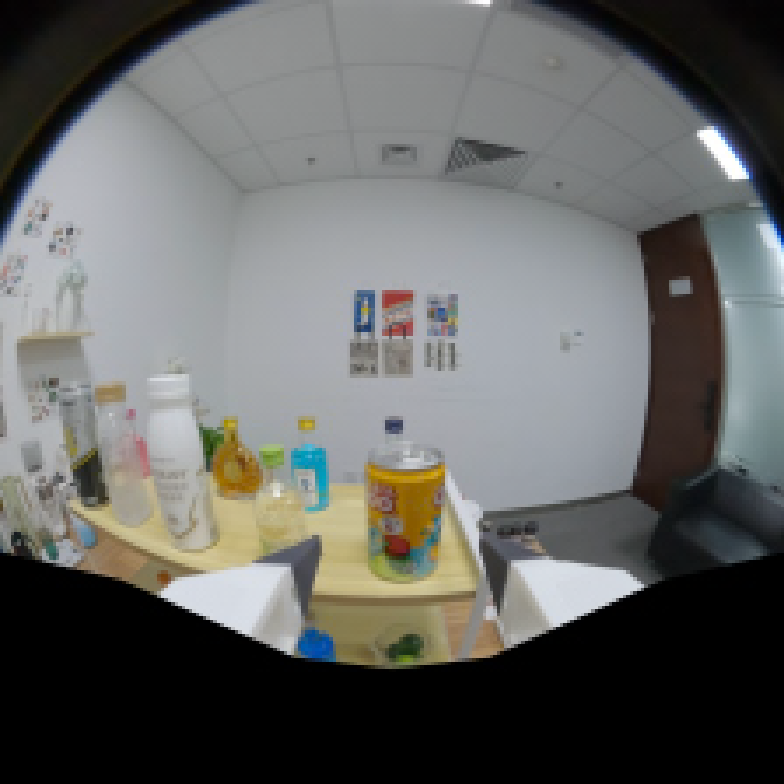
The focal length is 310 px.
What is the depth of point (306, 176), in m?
1.743
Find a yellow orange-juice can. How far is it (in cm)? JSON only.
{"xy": [404, 512], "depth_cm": 18.3}
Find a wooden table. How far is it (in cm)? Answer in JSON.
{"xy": [351, 572], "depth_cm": 20.5}
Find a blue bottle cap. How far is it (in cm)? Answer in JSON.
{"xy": [393, 425], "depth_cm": 30.0}
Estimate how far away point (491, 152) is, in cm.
138.0
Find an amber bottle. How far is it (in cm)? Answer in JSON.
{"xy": [232, 460], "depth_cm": 30.1}
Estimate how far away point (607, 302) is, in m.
1.963
